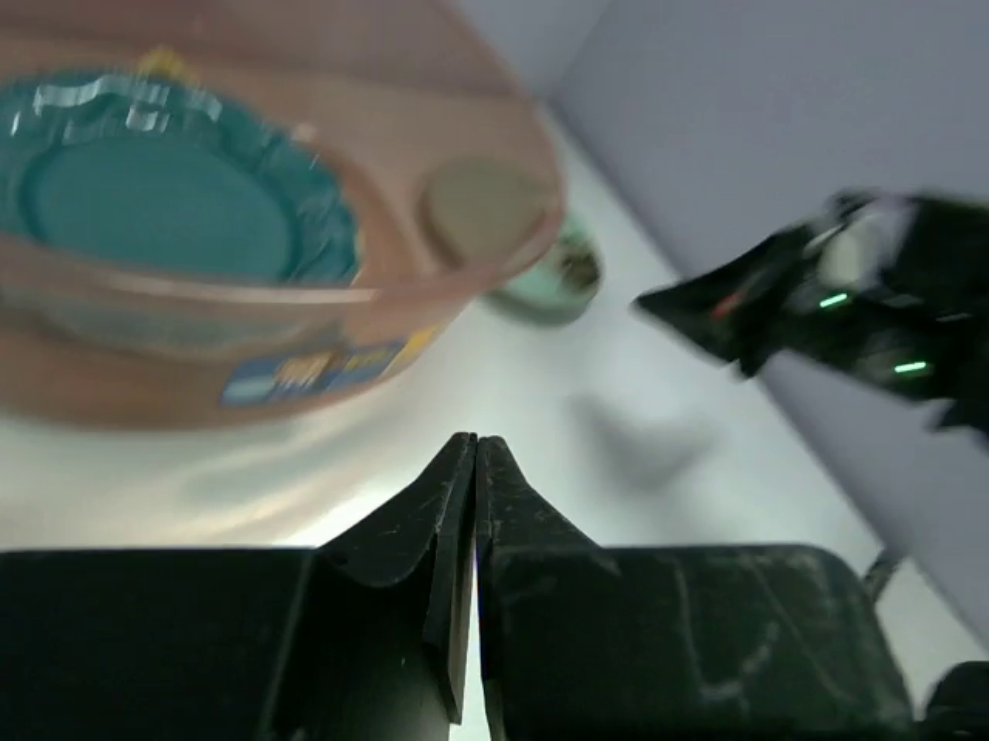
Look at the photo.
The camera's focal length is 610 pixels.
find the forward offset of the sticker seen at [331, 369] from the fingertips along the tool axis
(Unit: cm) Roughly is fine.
13 cm.
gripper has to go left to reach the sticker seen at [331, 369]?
yes
